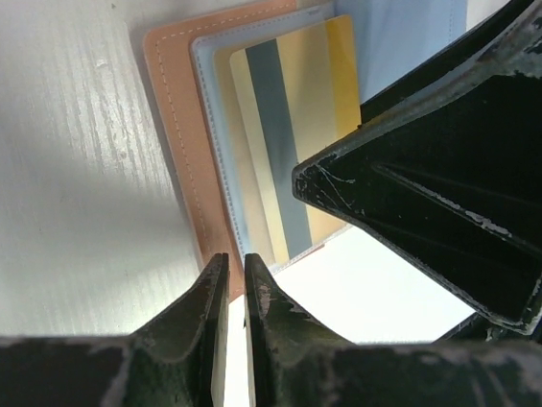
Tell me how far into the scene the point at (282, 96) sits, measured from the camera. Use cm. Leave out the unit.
14.9
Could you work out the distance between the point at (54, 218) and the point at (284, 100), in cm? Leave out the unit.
8.6
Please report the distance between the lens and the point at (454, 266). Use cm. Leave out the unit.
11.7
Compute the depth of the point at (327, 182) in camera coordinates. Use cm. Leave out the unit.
13.6
